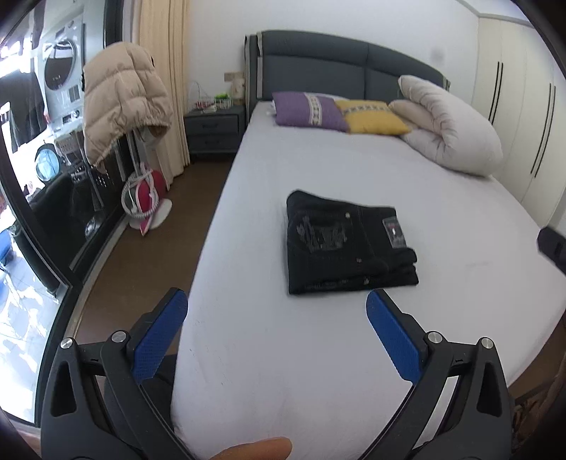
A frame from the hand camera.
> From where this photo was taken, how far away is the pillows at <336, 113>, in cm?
I'd say 118.2 cm.
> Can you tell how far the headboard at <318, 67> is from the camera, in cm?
Maybe 151.1 cm.
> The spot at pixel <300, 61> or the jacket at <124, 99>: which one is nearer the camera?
It looks like the jacket at <124, 99> is nearer.
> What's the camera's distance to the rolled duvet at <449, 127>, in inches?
Somewhere near 30.8 in.
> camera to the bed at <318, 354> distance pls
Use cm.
It's about 32.2 cm away.
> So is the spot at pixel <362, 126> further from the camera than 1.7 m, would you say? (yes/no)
No
